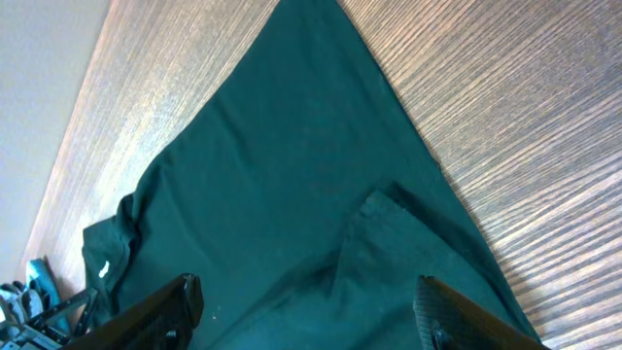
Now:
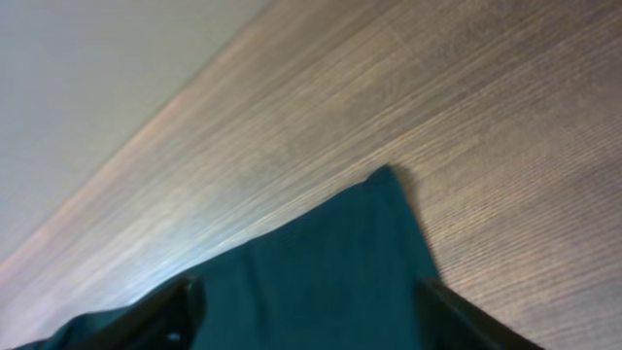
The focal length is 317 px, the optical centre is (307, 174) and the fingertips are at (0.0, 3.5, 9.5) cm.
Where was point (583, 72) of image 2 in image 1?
out of view
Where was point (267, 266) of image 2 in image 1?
[236, 106]
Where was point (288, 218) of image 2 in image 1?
[241, 58]
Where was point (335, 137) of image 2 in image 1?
out of view
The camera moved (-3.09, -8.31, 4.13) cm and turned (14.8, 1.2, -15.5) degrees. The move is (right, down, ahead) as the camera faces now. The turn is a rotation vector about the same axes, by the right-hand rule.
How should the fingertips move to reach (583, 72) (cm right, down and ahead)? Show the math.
In image 1: out of view, so can't triangulate
Depth by eye ≈ 19.6 cm
Right of the camera ≈ 17.3 cm
Down from the camera ≈ -6.4 cm
Offset = (right, down, depth) − fingertips = (17.3, -6.4, 19.6) − (0.0, 3.5, 9.5) = (17.3, -9.9, 10.1) cm
Between the fingers? no
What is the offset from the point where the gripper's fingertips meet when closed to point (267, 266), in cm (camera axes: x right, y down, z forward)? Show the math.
In image 1: (236, 106)
Lens distortion: small
With the camera's turn undone = (236, 106) rotated by (-14.8, -1.2, 15.5) degrees = (241, 171)
Shift in y = 171 − 266 = -95 px
Pixels from centre = 171 − 174 = -3 px
Depth = (focal length × move down − pixels from centre × move ahead) ÷ shift = (317 × (-8.31) − (-3) × 4.13) ÷ (-95) = (-2634.27 − (-12.39)) ÷ (-95) = -2621.88 ÷ (-95) = 27.6 cm
Right of the camera = (x − centre x) × depth ÷ focal length = (267 − 307) × 27.6 ÷ 317 = -3.5 cm
Down from the camera = (y − centre y) × depth ÷ focal length = (266 − 174) × 27.6 ÷ 317 = 8.0 cm
Offset = (right, down, depth) − fingertips = (-3.5, 8.0, 27.6) − (0.0, 3.5, 9.5) = (-3.5, 4.5, 18.1) cm
Between the fingers? no
